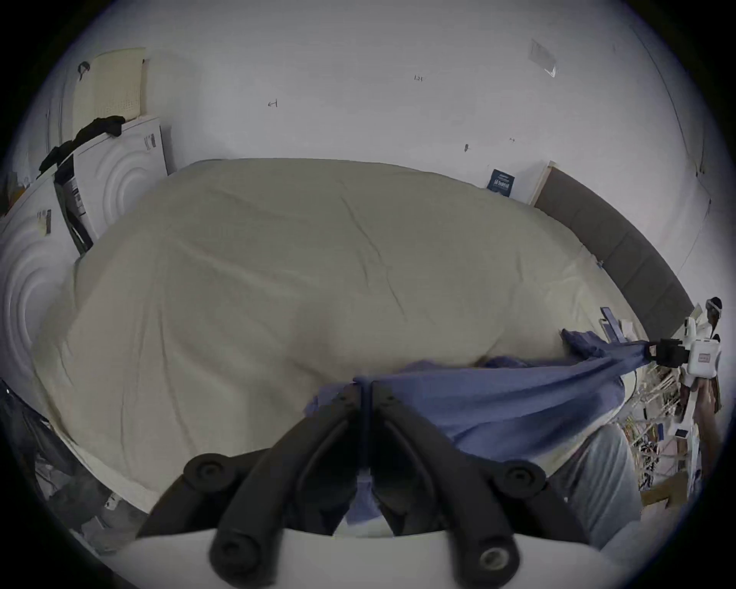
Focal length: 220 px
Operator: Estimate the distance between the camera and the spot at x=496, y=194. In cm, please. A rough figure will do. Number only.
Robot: 95
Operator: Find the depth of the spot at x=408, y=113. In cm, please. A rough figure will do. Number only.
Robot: 78
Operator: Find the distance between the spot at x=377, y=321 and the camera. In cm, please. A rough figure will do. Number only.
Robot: 28
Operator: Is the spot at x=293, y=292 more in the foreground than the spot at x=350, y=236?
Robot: yes
